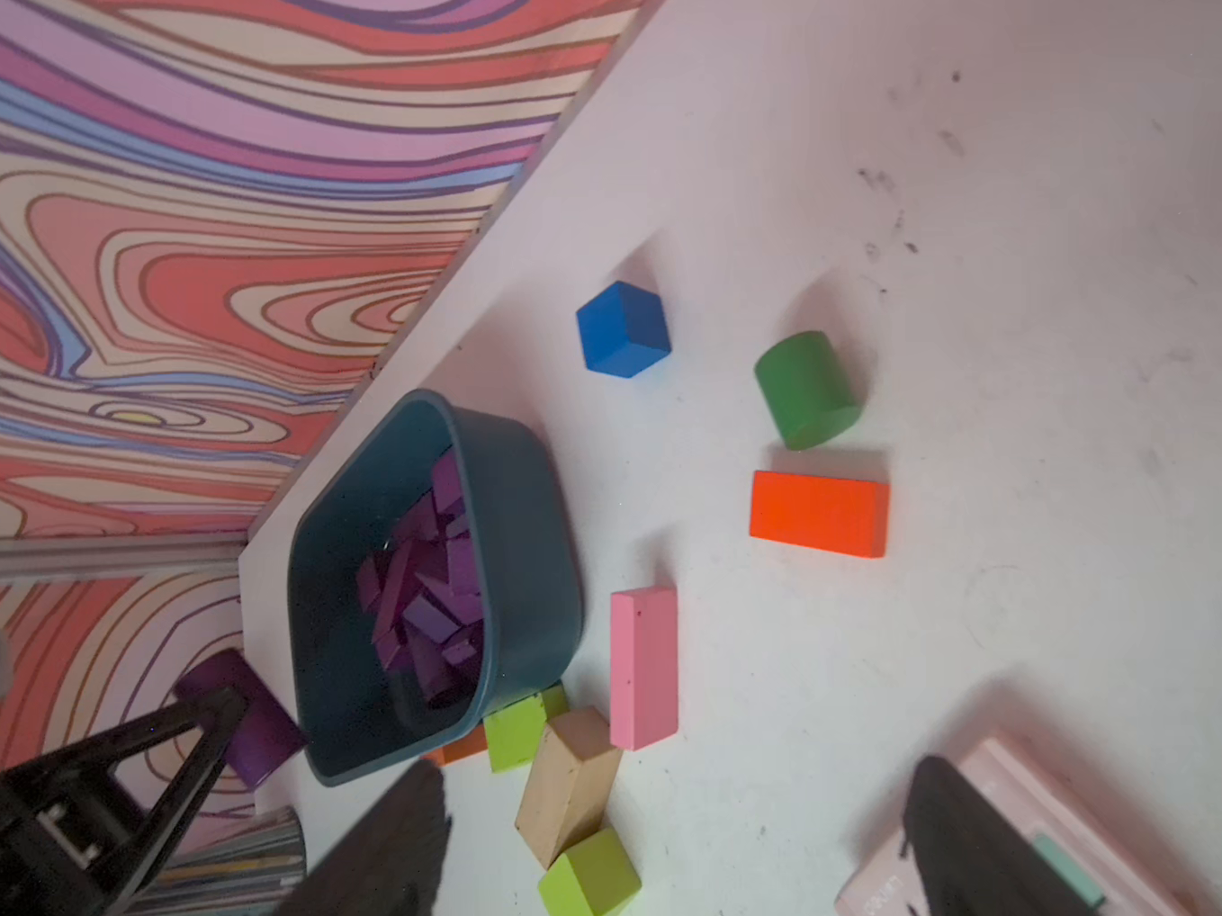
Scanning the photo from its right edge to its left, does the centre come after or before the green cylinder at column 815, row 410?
After.
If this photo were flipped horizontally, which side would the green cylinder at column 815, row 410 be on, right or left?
Left.
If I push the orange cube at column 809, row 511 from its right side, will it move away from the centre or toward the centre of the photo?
Toward the centre.
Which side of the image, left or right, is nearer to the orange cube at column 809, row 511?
Right.
